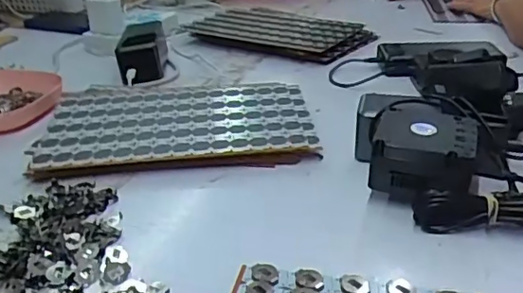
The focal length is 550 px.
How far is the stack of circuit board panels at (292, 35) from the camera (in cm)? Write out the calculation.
Opposite edges: (196, 20), (361, 47)
Real size ≈ 26.1 cm
Apparent size = √((361 − 196)² + (47 − 20)²) = 167 px
Distance = focal length × real size ÷ apparent size = 550 × 26.1 ÷ 167 = 86.0 cm
